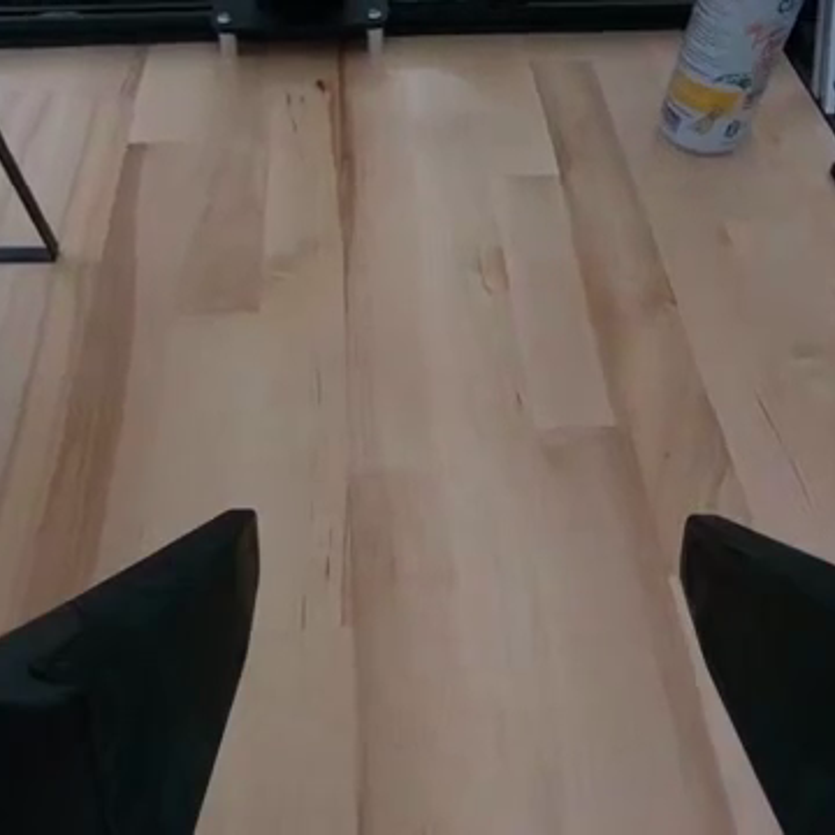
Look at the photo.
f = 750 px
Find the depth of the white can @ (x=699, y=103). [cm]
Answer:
45.0 cm
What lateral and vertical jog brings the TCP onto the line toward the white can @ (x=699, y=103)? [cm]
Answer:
15.5 cm right and 8.4 cm up
